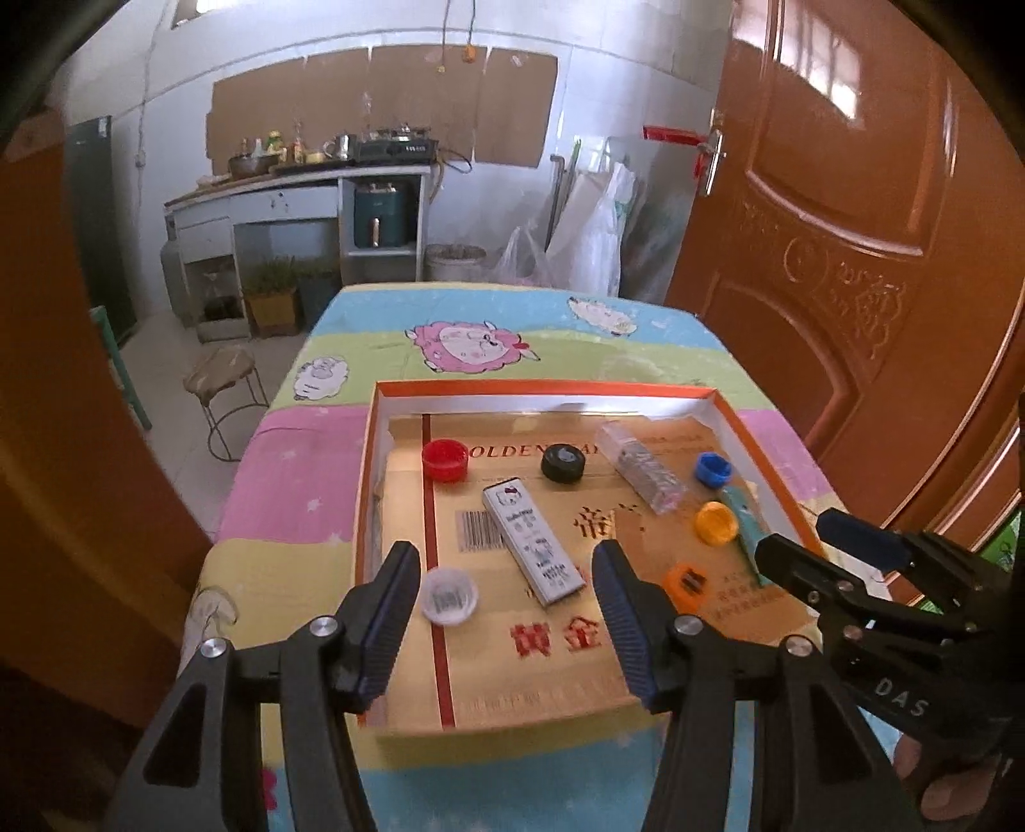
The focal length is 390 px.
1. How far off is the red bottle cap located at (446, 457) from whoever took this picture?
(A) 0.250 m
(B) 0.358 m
A
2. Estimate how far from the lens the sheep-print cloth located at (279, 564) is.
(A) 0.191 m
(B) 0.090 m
A
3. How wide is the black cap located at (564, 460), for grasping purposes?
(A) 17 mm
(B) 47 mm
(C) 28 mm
C
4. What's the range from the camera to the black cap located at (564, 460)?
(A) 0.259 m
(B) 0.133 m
A
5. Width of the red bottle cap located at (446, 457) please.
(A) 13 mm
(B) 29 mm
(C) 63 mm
B
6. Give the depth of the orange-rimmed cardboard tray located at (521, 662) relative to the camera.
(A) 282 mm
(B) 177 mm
B
